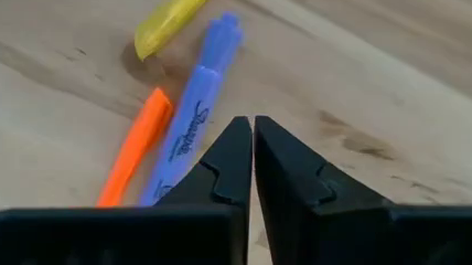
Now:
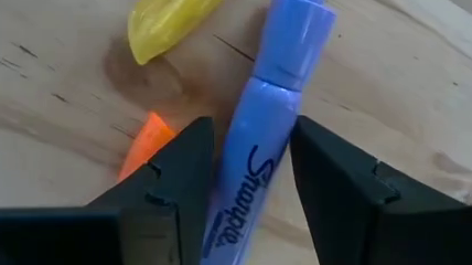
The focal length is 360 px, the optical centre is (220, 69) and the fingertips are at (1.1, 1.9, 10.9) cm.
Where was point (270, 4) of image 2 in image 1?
[207, 26]
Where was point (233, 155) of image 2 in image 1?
[187, 106]
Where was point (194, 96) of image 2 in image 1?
[172, 76]
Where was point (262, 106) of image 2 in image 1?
[203, 79]
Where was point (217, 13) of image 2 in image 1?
[183, 30]
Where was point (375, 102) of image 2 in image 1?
[278, 78]
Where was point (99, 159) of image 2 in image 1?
[121, 111]
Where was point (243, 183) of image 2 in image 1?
[192, 121]
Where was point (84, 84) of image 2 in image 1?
[111, 69]
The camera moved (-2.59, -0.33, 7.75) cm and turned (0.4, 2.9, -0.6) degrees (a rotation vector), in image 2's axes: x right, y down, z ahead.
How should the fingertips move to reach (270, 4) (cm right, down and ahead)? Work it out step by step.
In image 1: (207, 26)
Lens distortion: small
With the camera's turn undone = (207, 26) rotated by (-0.4, -2.9, 0.6) degrees = (189, 28)
Disparity in x = 189 - 270 = -81 px
Pixels from centre = 189 - 220 = -31 px
Depth = (focal length × move right - pixels from centre × move ahead) / disparity = (360 × (-2.59) - (-31) × 7.75) / (-81) = (-932.4 - (-240.25)) / (-81) = -692.15 / (-81) = 8.5 cm
Right of the camera = (x - centre x) × depth / focal length = (270 - 220) × 8.5 / 360 = 1.2 cm
Down from the camera = (y - centre y) × depth / focal length = (4 - 69) × 8.5 / 360 = -1.5 cm
Offset = (right, down, depth) - fingertips = (1.2, -1.5, 8.5) - (1.1, 1.9, 10.9) = (0.1, -3.4, -2.4) cm
Would closing now pinch that exact spot? no
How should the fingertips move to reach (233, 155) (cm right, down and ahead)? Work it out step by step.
In image 1: (187, 106)
Lens distortion: small
With the camera's turn undone = (187, 106) rotated by (-0.4, -2.9, 0.6) degrees = (168, 108)
Disparity in x = 168 - 233 = -65 px
Pixels from centre = 168 - 220 = -52 px
Depth = (focal length × move right - pixels from centre × move ahead) / disparity = (360 × (-2.59) - (-52) × 7.75) / (-65) = (-932.4 - (-403)) / (-65) = -529.4 / (-65) = 8.1 cm
Right of the camera = (x - centre x) × depth / focal length = (233 - 220) × 8.1 / 360 = 0.3 cm
Down from the camera = (y - centre y) × depth / focal length = (155 - 69) × 8.1 / 360 = 1.9 cm
Offset = (right, down, depth) - fingertips = (0.3, 1.9, 8.1) - (1.1, 1.9, 10.9) = (-0.8, 0.0, -2.8) cm
Would closing now pinch that exact spot? maybe
